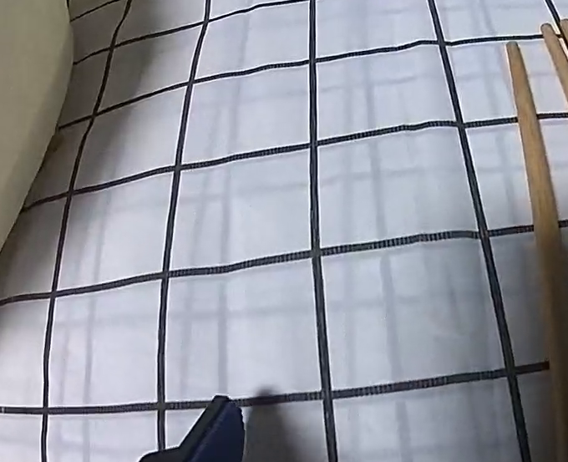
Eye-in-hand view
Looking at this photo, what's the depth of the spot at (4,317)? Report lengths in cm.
16.7 centimetres

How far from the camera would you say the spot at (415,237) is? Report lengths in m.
0.137 metres

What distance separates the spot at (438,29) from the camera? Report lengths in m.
0.173 metres

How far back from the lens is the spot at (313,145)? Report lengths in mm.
161 millimetres

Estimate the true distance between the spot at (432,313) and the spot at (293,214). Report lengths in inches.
2.0 inches

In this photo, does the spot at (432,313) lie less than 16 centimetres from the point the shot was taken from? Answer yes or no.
Yes

